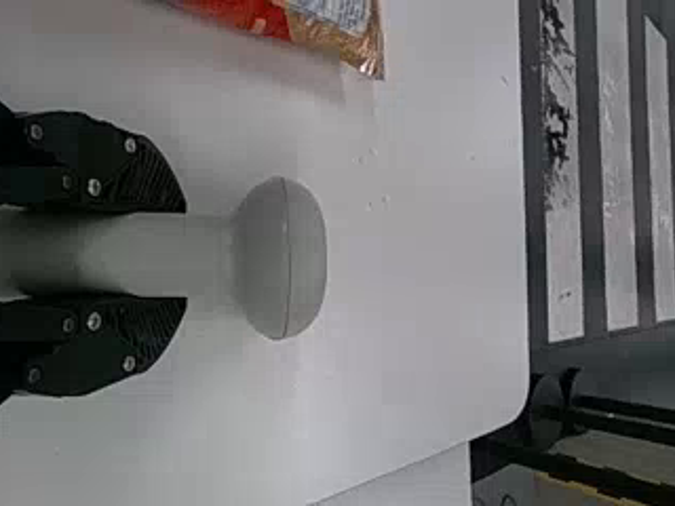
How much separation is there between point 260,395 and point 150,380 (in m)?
0.06

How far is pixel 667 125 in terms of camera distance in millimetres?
3625

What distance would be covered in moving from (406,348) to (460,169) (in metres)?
0.16

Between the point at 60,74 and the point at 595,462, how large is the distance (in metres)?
2.27

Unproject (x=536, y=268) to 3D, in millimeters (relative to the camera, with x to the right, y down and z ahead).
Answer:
(894, 71, 2069)

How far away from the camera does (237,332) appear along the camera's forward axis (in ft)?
0.79

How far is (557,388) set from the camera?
2.05m

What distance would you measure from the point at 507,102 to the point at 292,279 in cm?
35.0

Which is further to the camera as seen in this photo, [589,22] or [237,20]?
[589,22]

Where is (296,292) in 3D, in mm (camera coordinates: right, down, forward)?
(-16, 15, 178)

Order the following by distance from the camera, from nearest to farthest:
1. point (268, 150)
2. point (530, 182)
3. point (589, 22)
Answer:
point (268, 150) < point (530, 182) < point (589, 22)

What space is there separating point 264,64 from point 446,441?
0.30 m

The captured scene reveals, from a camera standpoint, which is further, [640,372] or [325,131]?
[640,372]

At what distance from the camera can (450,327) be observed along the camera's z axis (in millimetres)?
362

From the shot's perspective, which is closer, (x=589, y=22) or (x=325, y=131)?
(x=325, y=131)

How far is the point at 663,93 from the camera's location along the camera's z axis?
3.57 metres

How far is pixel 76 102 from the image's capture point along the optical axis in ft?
0.63

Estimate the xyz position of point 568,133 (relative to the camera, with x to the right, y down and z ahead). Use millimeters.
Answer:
(1186, -614, 2361)

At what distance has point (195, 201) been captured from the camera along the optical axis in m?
0.23

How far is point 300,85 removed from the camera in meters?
0.27

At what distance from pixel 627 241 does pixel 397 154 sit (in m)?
3.09

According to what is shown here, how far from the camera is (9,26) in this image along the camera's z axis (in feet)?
0.58

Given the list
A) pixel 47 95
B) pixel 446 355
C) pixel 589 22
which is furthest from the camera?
pixel 589 22
